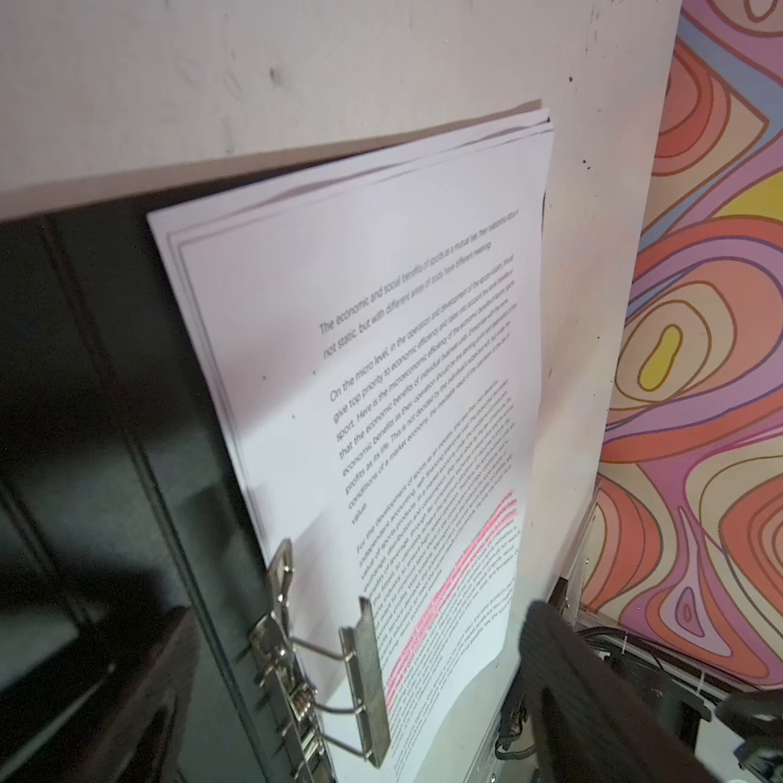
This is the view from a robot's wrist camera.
How far ahead of the fingertips, in the direction they point, is the silver metal clip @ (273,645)? 22 mm
For alignment with the silver metal clip, how should the TCP move sideways and vertically in the tool frame? 22 mm to the left, 34 mm down
